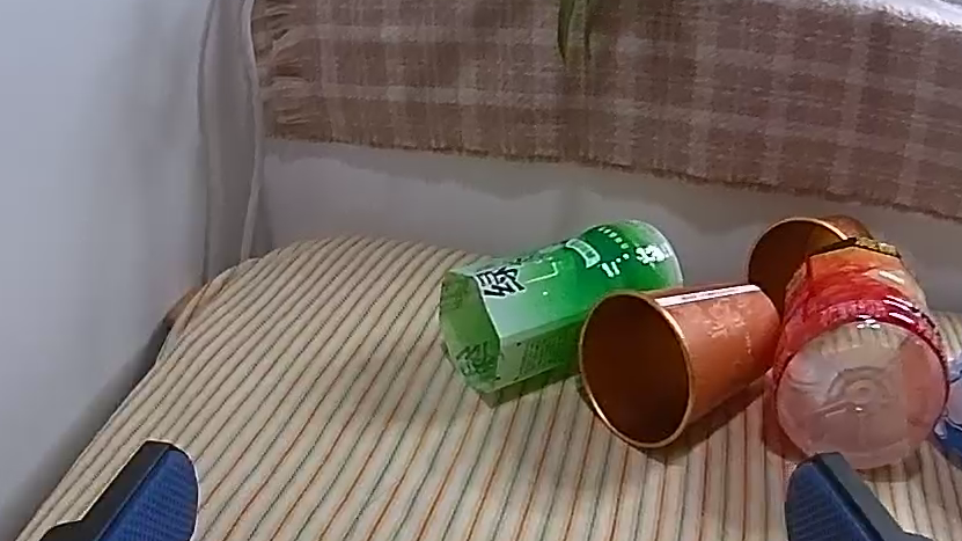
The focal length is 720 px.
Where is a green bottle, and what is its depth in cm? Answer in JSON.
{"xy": [511, 316], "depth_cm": 32.1}
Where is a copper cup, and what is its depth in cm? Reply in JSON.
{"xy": [658, 358], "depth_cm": 34.2}
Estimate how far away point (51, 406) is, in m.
0.34
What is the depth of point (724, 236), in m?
0.45
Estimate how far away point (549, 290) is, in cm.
33.4
